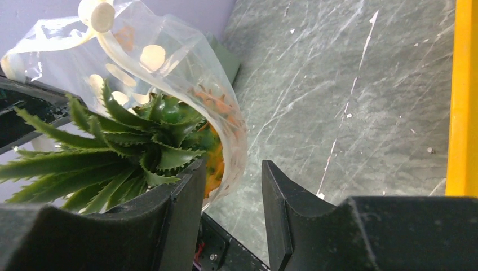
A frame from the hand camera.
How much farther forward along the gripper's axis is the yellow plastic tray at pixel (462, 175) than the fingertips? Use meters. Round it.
0.02

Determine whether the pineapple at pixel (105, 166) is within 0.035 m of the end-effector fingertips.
Nope.

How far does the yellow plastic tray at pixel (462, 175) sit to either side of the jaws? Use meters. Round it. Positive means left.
-0.18

